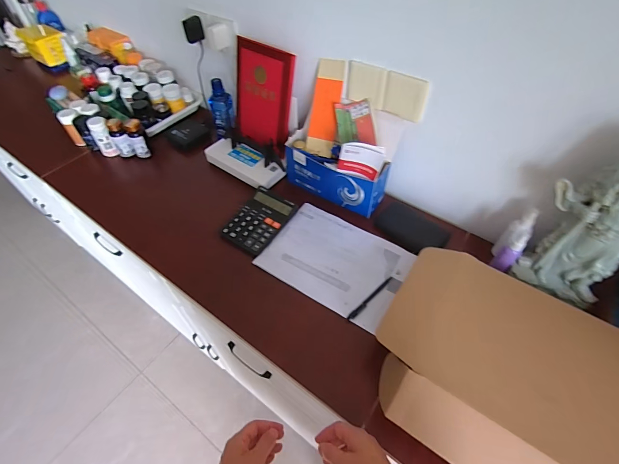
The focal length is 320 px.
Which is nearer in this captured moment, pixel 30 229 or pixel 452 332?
pixel 452 332

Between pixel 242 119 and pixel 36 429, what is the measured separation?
53.54 inches

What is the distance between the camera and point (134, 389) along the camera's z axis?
1272 millimetres

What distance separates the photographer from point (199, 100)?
3.488 ft

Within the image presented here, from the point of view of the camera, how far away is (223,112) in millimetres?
903

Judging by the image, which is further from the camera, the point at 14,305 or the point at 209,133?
the point at 14,305

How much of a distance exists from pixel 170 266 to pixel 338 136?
47.3cm

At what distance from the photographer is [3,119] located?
53.74 inches

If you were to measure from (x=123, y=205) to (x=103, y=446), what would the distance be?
91.8 centimetres

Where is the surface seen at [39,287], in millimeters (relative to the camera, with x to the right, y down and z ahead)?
(-1311, 272, 1575)

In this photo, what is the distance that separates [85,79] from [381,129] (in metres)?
0.91

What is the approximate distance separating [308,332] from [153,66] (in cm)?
98.5

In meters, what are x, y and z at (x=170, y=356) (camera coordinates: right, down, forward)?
(-0.571, 0.513, 1.332)

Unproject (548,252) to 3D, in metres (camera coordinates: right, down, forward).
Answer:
(0.442, 0.037, 0.599)

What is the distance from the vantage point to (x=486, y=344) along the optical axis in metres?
0.50

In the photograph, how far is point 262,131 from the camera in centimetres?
85.3

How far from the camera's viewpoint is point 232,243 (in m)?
0.73

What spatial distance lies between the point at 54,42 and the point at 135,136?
724mm

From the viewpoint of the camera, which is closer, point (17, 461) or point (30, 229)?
point (17, 461)

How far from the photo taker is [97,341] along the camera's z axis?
4.683 ft

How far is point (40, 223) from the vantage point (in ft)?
5.50

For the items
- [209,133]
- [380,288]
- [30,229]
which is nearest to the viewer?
[380,288]

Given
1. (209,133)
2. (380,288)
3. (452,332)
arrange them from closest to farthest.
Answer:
(452,332), (380,288), (209,133)
